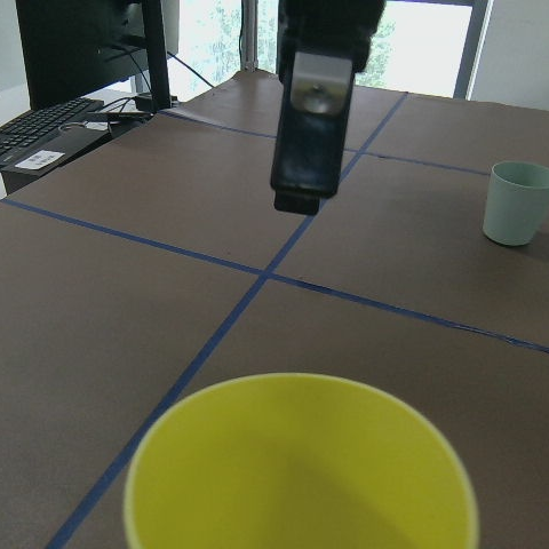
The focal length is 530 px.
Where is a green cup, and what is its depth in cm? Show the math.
Location: (522, 188)
Opposite edges: (511, 245), (530, 162)
Apparent span = sqrt((530 - 511)^2 + (245 - 162)^2) = 85 px
True span ≈ 10.4 cm
Depth = focal length * true span / apparent span = 530 * 10.4 / 85 = 64.8 cm
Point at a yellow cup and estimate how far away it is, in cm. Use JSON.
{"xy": [273, 460], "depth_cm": 14.5}
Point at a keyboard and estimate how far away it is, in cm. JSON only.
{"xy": [34, 128], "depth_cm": 113.4}
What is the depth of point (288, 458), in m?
0.145
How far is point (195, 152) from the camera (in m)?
0.872
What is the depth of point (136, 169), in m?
0.814
